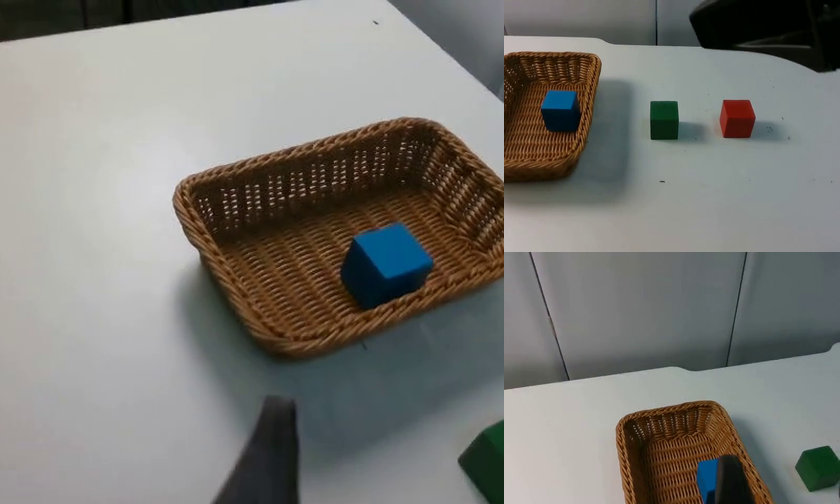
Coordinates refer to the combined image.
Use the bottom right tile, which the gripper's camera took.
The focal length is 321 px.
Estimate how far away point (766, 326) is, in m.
0.79
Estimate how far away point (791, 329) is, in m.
0.81
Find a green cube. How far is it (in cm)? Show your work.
Pixel: (819, 467)
Endpoints: (813, 449), (823, 487)
Size in the image = √((823 − 813)² + (487 − 449)²) = 39 px
Actual size ≈ 6.4 cm
Distance from the camera = focal length × actual size / size in the image = 321 × 6.4 / 39 = 52.7 cm
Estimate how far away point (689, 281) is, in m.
0.66
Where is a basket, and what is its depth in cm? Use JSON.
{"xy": [672, 409], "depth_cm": 58.0}
